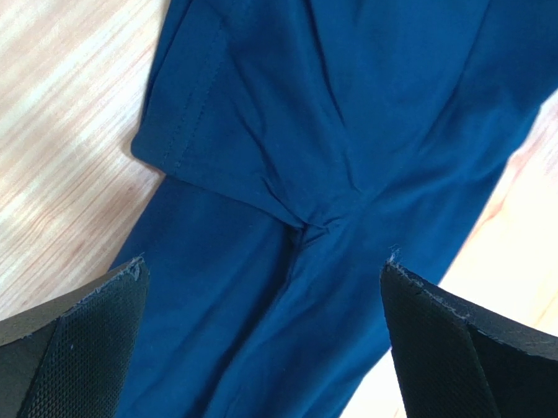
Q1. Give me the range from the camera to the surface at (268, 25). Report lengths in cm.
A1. It's about 18.3 centimeters away.

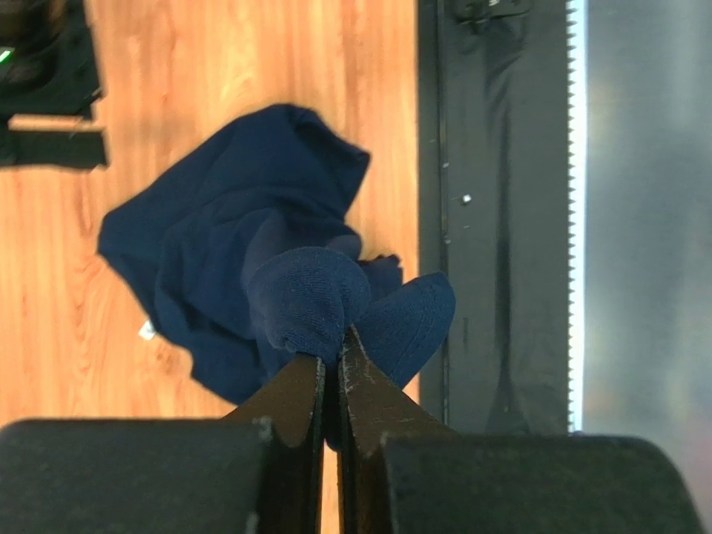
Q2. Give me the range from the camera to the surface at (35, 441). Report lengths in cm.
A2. It's about 3.1 centimeters away.

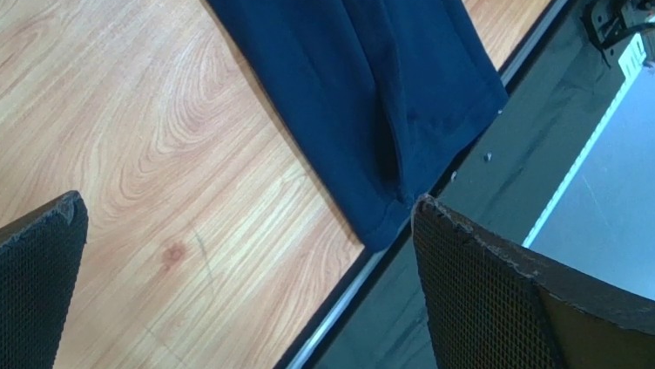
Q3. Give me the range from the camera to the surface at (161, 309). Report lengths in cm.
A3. It's about 32.3 centimeters away.

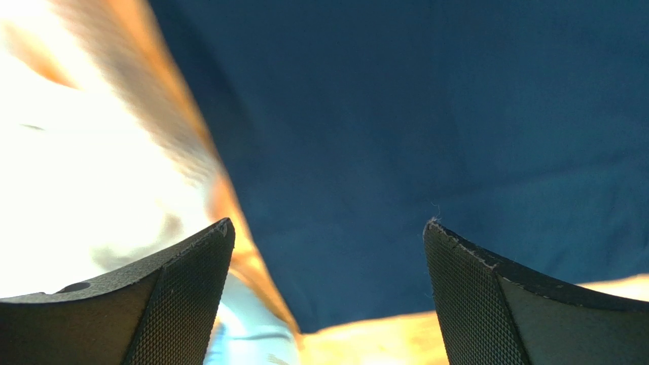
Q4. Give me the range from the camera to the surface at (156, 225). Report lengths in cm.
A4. It's about 22.7 centimeters away.

